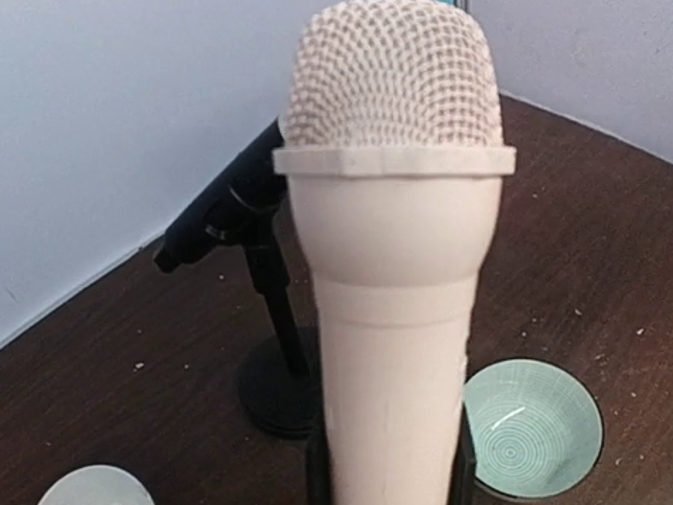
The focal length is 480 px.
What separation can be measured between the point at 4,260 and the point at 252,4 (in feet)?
1.507

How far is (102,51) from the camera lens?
0.482m

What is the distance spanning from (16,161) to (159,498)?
403 millimetres

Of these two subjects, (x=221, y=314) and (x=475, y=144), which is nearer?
(x=475, y=144)

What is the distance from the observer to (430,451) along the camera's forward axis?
0.335ft

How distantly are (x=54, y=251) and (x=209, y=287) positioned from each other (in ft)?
0.734

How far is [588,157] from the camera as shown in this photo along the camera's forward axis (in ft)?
2.083

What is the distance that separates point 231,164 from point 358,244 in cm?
19.3

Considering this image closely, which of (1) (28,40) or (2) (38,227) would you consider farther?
(2) (38,227)

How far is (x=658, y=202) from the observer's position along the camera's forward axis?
0.542m

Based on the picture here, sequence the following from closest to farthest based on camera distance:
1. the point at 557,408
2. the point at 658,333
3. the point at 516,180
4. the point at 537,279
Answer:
the point at 557,408
the point at 658,333
the point at 537,279
the point at 516,180

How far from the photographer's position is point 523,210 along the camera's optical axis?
0.557m

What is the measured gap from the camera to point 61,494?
286mm

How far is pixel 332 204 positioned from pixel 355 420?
4.8 cm

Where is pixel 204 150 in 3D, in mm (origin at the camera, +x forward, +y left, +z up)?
(636, 182, 143)

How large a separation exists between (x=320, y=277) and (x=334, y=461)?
0.156ft

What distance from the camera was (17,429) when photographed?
40.3cm

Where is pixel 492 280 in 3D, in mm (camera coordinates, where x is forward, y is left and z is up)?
(475, -162, -28)

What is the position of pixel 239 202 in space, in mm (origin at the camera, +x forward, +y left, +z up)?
(261, 54, 28)

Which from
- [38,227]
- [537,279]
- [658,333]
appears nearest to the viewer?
[658,333]

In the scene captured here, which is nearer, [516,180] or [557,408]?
[557,408]

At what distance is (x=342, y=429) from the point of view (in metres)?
0.105

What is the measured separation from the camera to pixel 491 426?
13.03 inches
